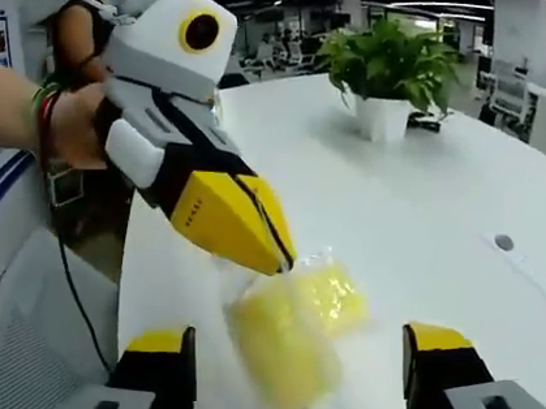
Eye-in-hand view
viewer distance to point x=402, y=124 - 0.657 m
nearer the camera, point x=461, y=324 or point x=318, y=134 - point x=461, y=324
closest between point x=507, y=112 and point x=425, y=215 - point x=425, y=215
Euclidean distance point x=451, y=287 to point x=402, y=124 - 0.497 m
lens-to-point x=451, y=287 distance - 0.301 m
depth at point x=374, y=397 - 0.212 m
